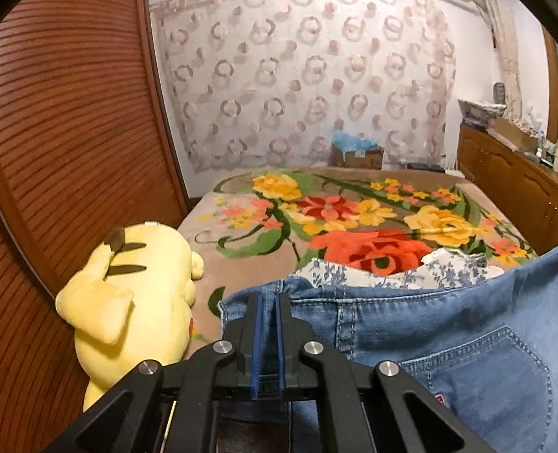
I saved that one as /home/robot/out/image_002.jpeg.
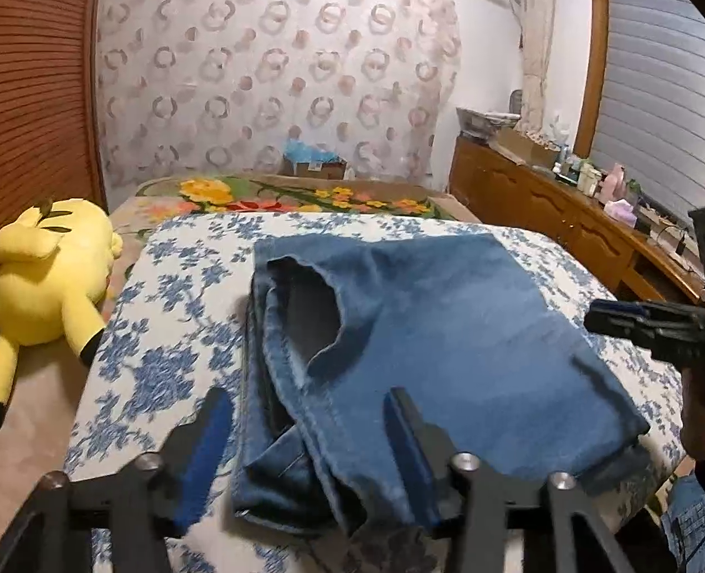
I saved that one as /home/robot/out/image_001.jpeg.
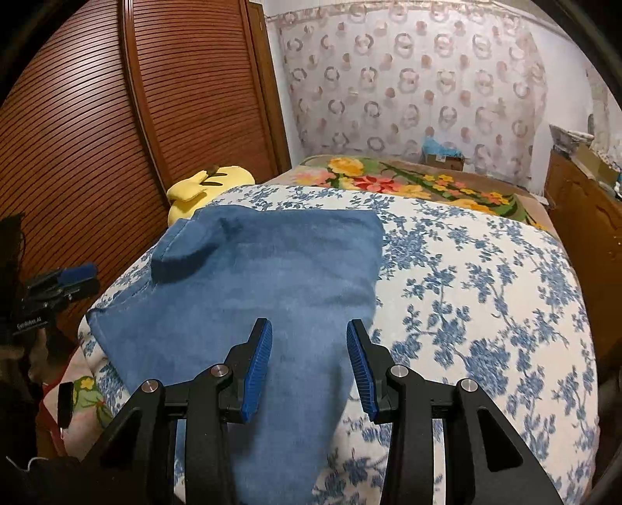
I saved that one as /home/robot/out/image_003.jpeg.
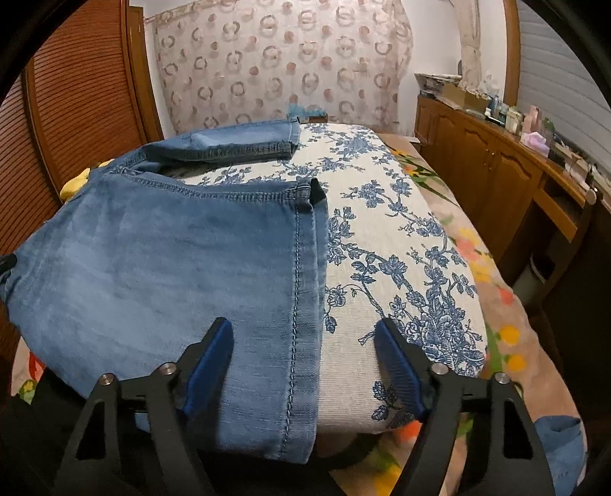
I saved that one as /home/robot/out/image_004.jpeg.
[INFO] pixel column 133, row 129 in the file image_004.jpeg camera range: 91.0 centimetres
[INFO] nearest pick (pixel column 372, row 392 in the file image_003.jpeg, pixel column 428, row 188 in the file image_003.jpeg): pixel column 372, row 392 in the file image_003.jpeg
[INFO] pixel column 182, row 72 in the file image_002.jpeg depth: 140.8 centimetres
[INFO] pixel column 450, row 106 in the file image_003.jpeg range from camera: 127.1 centimetres
